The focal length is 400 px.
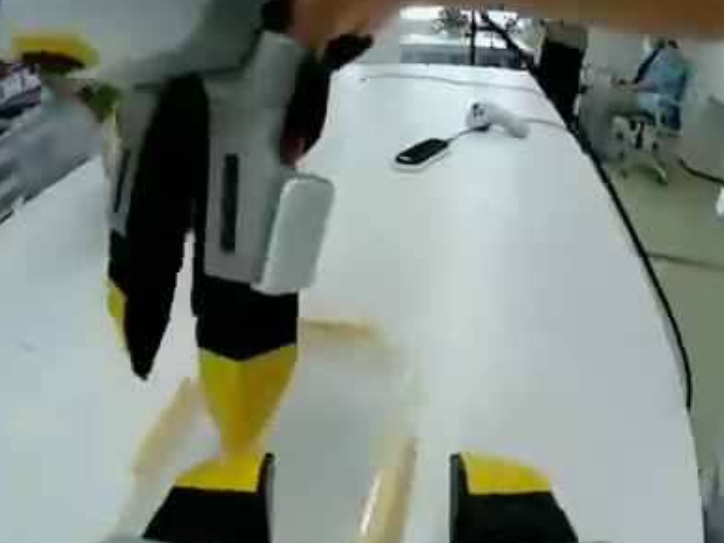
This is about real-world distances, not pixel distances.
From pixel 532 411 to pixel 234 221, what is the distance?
0.227 meters

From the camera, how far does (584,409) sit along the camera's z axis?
0.227 metres

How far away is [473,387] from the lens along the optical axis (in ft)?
0.842

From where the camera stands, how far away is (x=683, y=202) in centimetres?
206.8

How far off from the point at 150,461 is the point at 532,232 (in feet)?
1.378

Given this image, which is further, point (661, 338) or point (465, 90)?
point (465, 90)

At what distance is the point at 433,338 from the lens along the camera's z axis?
297 millimetres

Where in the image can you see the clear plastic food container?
[333, 482]

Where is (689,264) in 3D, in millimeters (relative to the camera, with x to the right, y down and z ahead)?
(1747, -42, 1560)

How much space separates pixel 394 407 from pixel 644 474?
179 mm

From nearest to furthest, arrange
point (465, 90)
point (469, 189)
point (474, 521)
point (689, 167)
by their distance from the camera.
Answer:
point (474, 521)
point (469, 189)
point (465, 90)
point (689, 167)

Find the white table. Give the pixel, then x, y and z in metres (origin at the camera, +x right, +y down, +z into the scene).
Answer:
(556, 277), at (0.185, 0.005, 0.341)

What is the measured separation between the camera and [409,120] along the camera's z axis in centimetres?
77.3

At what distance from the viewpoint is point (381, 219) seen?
1.469ft

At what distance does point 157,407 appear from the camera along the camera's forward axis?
0.844 ft

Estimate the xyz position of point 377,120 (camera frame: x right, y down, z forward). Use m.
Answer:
(0.033, -0.320, 0.791)

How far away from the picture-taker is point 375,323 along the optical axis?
31.4cm

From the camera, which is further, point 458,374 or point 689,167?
point 689,167

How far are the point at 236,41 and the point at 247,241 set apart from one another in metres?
0.051
